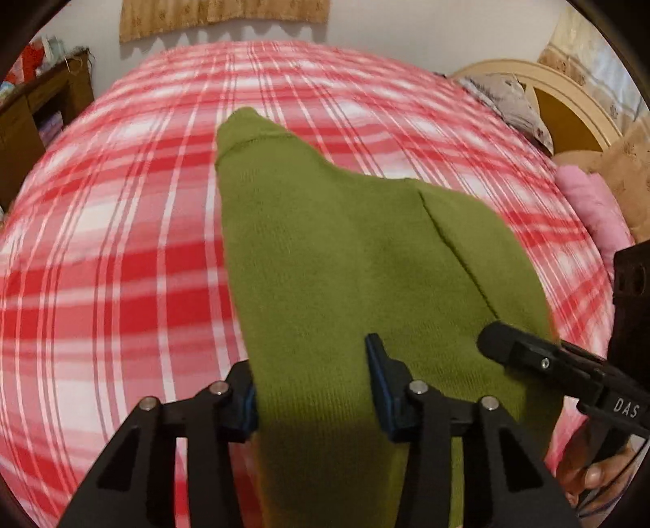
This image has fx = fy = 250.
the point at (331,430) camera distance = 7.4 cm
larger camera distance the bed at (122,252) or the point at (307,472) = the bed at (122,252)
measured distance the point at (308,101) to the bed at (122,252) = 34.2 cm
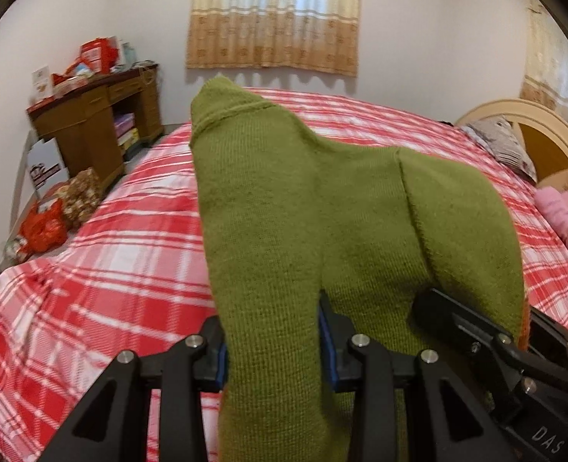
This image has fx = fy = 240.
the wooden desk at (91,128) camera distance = 99.6 cm
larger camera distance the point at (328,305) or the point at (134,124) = the point at (134,124)
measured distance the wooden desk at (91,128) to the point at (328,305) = 165.1 cm
